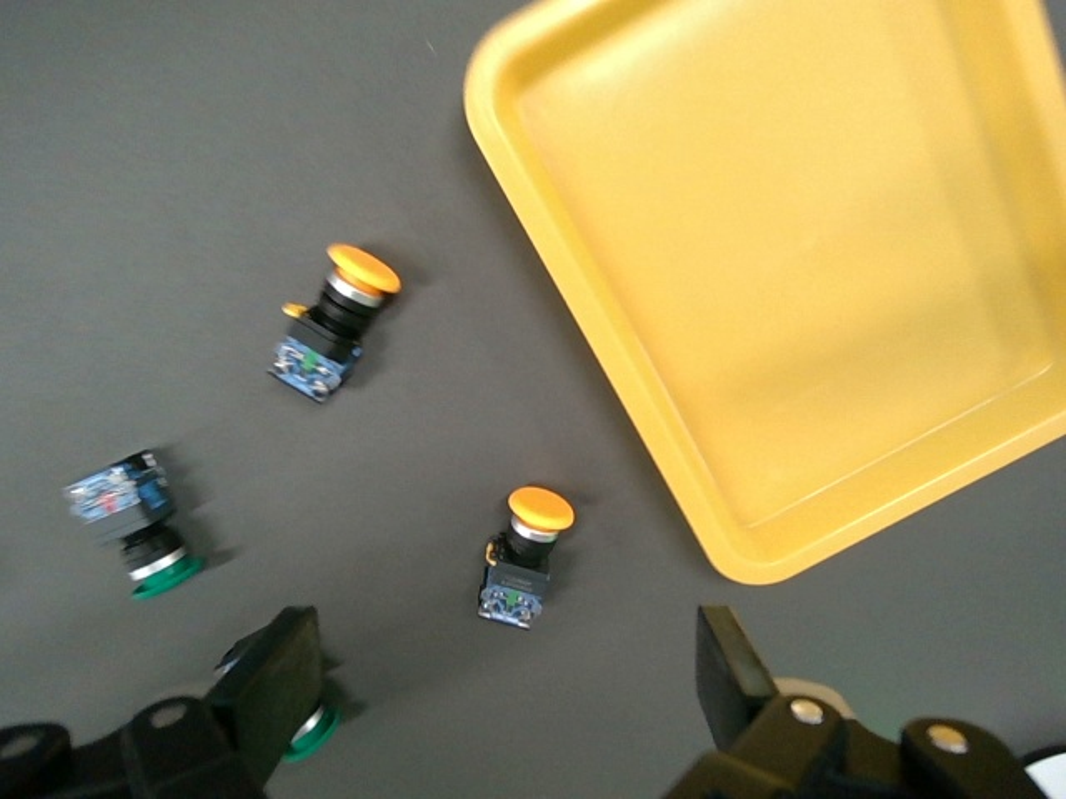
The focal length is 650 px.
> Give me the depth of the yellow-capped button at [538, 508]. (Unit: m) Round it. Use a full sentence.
The distance between the lens and the yellow-capped button at [538, 508] is 0.37 m.
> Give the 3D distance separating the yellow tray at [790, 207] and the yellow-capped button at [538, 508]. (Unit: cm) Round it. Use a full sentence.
The distance separating the yellow tray at [790, 207] and the yellow-capped button at [538, 508] is roughly 22 cm.
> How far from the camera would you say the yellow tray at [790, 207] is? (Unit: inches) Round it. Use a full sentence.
The yellow tray at [790, 207] appears at a camera distance of 14 in.
